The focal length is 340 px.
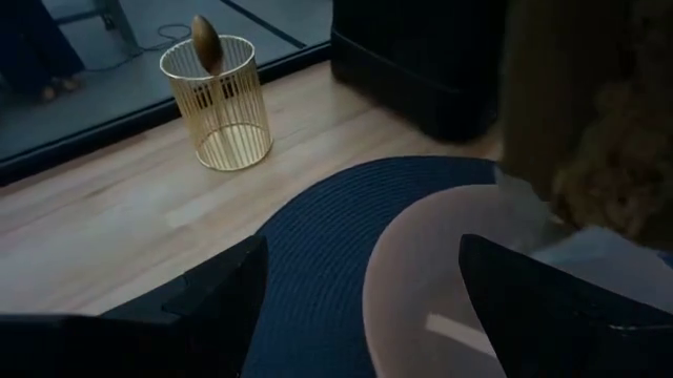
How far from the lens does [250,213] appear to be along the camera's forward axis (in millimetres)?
299

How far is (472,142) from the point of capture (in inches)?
14.52

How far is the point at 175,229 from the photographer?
286 mm

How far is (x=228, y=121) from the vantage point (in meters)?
0.308

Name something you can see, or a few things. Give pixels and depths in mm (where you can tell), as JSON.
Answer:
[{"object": "spoon", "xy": [205, 42], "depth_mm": 228}, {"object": "gold wire cup", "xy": [220, 105]}]

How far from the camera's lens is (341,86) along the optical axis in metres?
0.444

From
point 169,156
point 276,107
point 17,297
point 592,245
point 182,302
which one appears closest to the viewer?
point 182,302

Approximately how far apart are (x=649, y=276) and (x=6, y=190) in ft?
1.642

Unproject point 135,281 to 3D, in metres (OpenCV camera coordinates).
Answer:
(-0.152, 0.067, 0.252)

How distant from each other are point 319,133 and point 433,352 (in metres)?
0.246

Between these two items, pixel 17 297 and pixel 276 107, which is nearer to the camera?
pixel 17 297

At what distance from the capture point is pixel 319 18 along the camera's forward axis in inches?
112.61

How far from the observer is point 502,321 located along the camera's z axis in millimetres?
85

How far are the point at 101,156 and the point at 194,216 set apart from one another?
14.1 centimetres

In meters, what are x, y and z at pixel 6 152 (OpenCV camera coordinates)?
(-0.324, -0.039, 0.329)

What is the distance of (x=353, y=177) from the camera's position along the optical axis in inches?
12.84

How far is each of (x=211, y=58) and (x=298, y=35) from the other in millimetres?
2661

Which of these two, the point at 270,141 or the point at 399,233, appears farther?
the point at 270,141
